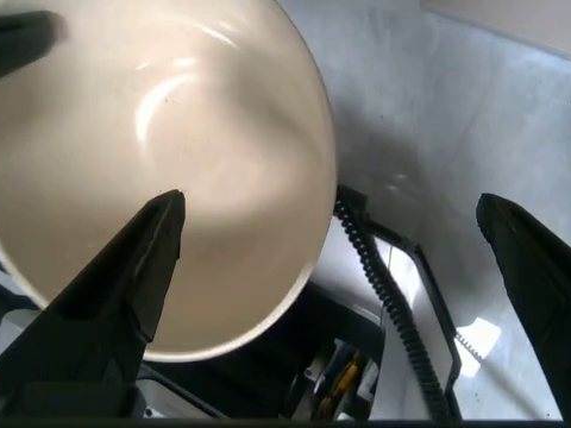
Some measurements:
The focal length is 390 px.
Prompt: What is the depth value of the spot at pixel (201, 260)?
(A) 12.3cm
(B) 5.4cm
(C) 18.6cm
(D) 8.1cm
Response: (C) 18.6cm

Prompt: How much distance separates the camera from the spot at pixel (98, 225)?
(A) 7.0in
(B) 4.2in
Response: (A) 7.0in

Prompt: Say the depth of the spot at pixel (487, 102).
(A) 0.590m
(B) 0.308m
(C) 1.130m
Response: (A) 0.590m

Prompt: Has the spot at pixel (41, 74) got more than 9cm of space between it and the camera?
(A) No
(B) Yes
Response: (B) Yes

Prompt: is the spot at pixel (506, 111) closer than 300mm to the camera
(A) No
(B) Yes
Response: (A) No

